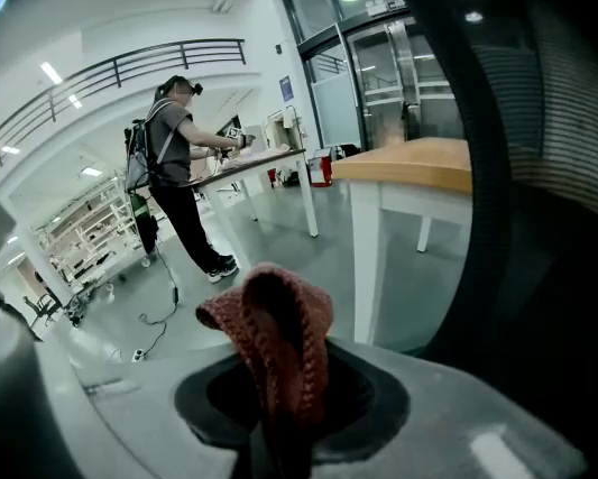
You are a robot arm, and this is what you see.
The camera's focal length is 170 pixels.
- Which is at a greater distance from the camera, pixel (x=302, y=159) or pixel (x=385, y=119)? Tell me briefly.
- Looking at pixel (x=302, y=159) and pixel (x=385, y=119), the one further back is pixel (x=385, y=119).
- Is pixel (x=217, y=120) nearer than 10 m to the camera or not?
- yes
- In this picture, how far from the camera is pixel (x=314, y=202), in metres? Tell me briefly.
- Relative to the camera, pixel (x=314, y=202) sits at a depth of 2.33 m.
